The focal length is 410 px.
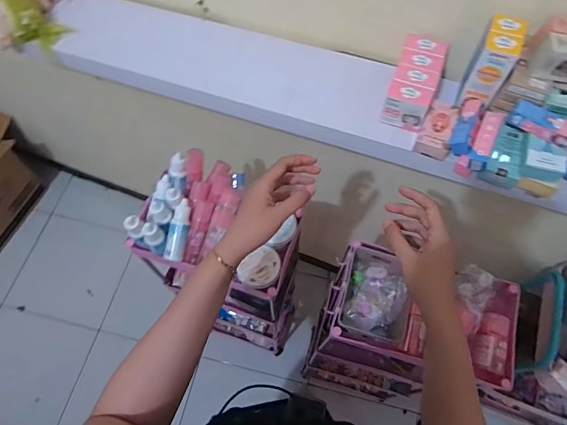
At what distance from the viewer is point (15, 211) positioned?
1.554 meters

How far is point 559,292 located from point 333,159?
23.07 inches

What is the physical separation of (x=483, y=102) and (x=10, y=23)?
779 millimetres

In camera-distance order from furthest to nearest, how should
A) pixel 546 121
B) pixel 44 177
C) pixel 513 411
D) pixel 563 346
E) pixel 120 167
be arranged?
pixel 120 167
pixel 44 177
pixel 513 411
pixel 563 346
pixel 546 121

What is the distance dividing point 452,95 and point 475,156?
13.9 centimetres

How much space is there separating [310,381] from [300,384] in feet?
0.122

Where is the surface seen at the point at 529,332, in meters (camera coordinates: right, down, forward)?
(0.628, 0.306, 1.035)

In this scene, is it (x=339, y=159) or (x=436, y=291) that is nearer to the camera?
(x=436, y=291)

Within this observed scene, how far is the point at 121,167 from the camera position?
1805mm

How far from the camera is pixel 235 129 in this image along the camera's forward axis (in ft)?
3.590

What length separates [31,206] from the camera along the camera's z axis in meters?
1.618

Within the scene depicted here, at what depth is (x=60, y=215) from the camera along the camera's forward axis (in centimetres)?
163.1

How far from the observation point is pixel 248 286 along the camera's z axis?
717 millimetres

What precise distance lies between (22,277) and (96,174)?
0.511m

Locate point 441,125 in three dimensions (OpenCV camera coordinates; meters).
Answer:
(0.227, -0.125, 0.582)

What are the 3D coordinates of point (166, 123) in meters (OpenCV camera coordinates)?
(-0.511, -0.390, 1.772)

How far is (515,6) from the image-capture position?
526mm

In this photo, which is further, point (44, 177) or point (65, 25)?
point (44, 177)

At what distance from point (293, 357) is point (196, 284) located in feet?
3.585

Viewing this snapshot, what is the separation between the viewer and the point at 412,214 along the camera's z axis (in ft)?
1.635

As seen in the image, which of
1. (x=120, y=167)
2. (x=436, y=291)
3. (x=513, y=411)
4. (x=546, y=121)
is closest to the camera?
(x=436, y=291)

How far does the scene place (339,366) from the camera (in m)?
1.175

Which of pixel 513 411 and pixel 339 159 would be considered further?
pixel 513 411
